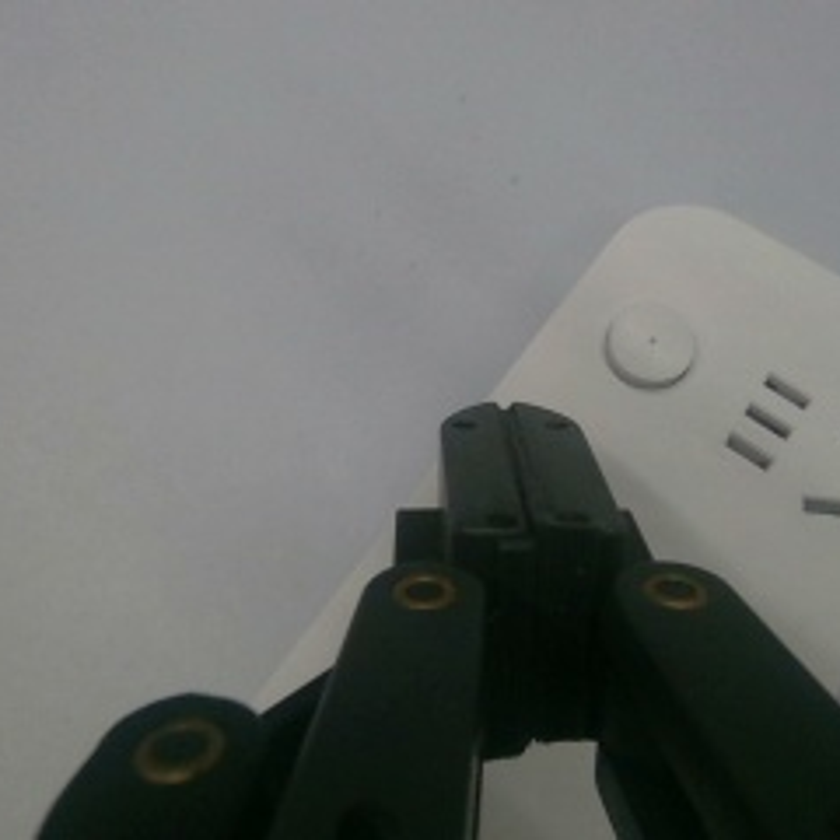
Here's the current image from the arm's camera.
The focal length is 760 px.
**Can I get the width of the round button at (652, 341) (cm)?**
Something like 1.4 cm.

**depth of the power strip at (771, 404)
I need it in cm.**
It's 12.1 cm away.

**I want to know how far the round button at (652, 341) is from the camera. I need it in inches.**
It's about 4.9 in away.

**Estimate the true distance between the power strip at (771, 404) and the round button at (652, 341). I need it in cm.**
Roughly 2.1 cm in a straight line.

